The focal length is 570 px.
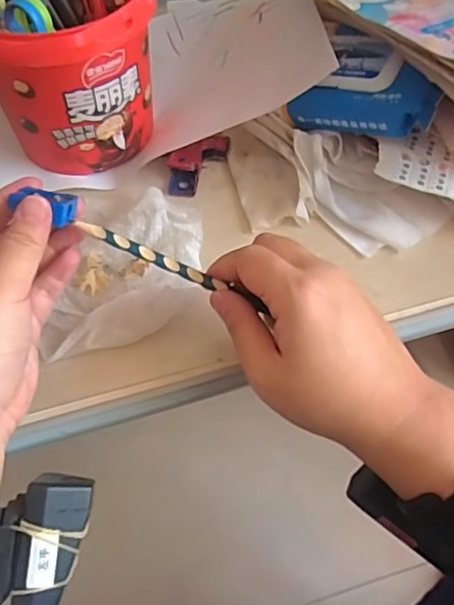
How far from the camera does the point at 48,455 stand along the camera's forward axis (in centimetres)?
79.2

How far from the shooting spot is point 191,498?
84.2 centimetres

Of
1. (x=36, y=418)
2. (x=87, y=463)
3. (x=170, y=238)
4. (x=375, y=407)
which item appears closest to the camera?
(x=375, y=407)

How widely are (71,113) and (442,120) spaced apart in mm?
266

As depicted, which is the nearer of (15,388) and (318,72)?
(15,388)

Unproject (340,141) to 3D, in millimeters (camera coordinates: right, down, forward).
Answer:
(86, -121, 417)

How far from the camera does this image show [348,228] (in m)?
0.402

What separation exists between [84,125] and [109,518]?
1.971 ft

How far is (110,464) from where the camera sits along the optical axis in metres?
0.826

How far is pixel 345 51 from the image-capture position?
0.416m

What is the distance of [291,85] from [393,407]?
24.1 centimetres

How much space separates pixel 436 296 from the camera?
0.382 meters

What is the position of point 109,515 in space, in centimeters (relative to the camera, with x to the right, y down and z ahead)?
(-16.2, 29.2, 81.6)

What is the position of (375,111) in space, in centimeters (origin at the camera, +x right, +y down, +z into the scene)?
(10.4, -13.4, 38.6)

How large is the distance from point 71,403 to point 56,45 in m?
0.218

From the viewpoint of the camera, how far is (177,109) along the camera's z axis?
1.485 feet

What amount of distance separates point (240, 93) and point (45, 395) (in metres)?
0.258

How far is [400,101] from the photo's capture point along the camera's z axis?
37.4 centimetres

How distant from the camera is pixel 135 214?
39.8cm

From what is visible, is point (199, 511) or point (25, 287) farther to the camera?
point (199, 511)

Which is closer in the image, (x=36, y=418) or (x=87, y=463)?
(x=36, y=418)

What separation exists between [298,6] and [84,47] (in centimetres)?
23.6

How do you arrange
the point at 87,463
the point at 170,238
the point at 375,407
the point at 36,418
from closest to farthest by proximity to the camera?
the point at 375,407, the point at 36,418, the point at 170,238, the point at 87,463
